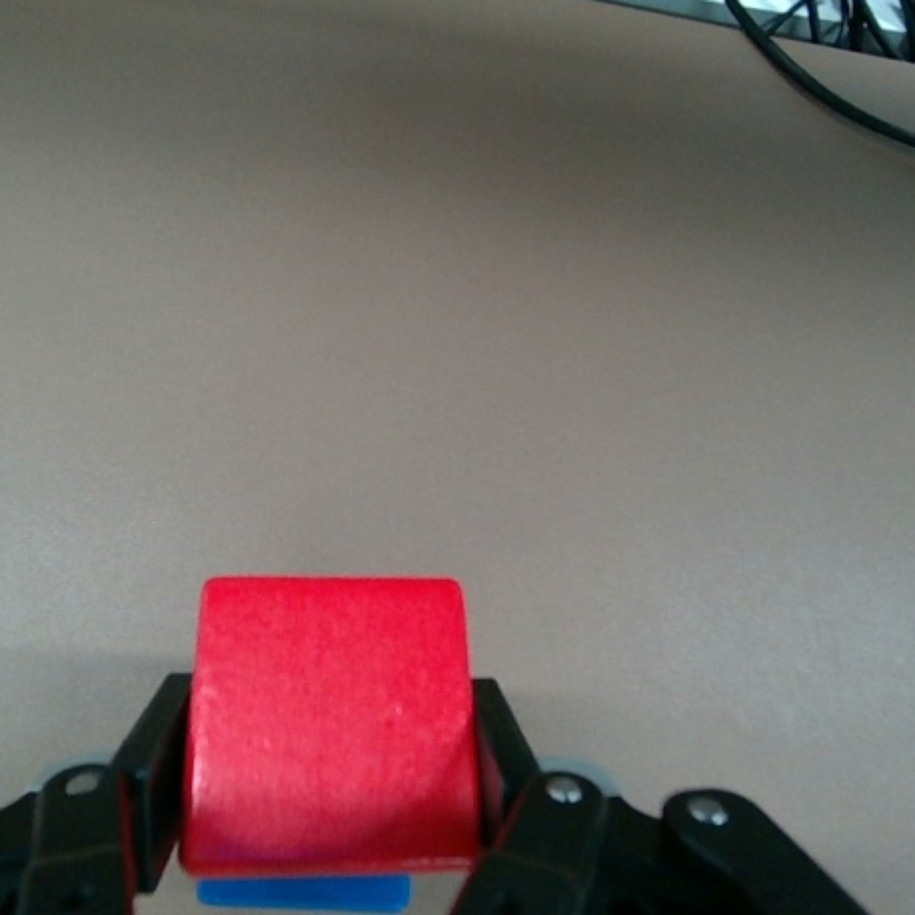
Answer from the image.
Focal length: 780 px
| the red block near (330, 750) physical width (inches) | 2.0 |
